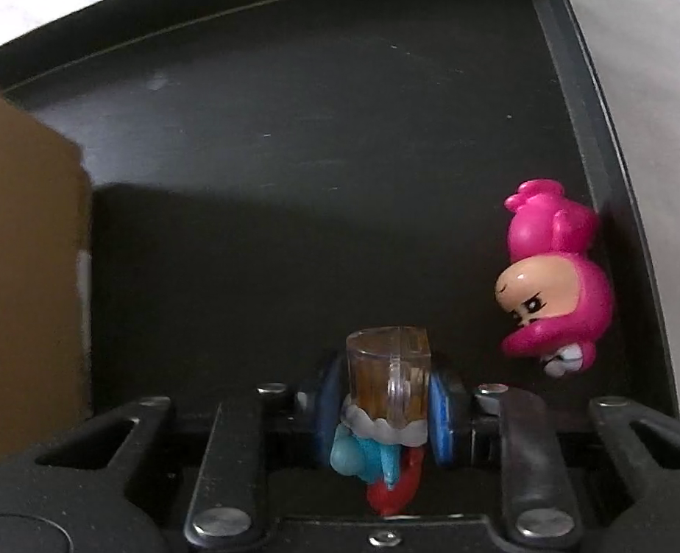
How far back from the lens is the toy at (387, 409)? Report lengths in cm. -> 12.1 centimeters.
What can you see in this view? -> Two toy figures, a black tray, a cardboard box, gripper jaws
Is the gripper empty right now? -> No, it's holding something.
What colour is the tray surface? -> The tray surface is black.
